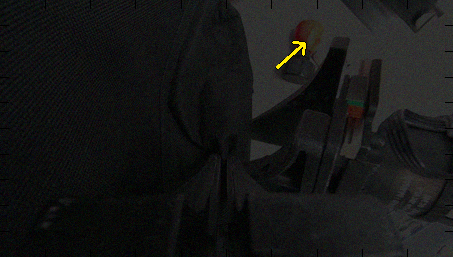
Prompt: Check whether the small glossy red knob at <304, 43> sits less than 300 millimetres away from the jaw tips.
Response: Yes.

